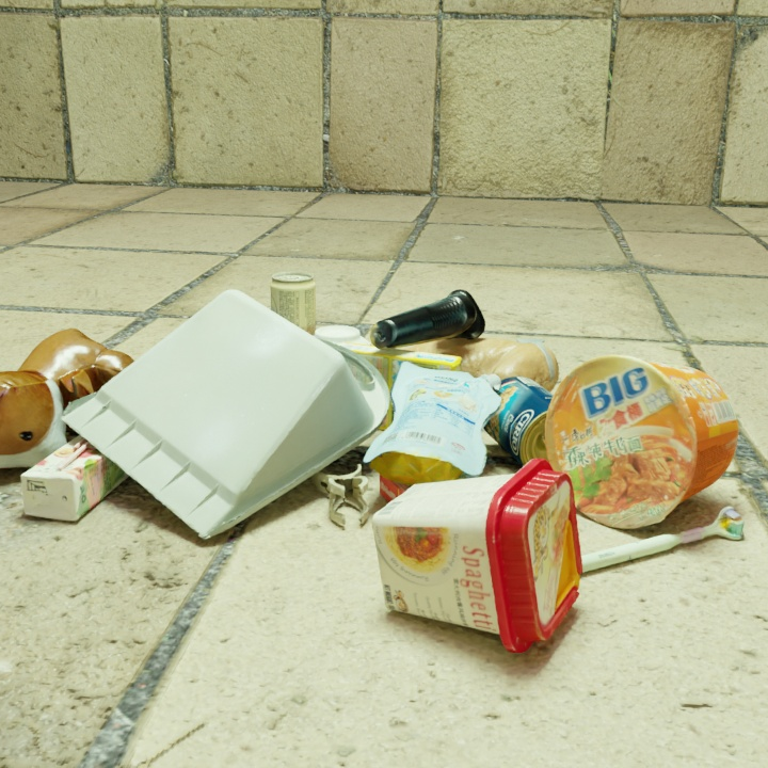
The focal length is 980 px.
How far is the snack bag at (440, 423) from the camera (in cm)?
92.9
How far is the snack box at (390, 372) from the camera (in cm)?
105.9
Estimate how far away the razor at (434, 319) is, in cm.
108.7
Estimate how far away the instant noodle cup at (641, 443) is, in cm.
88.0
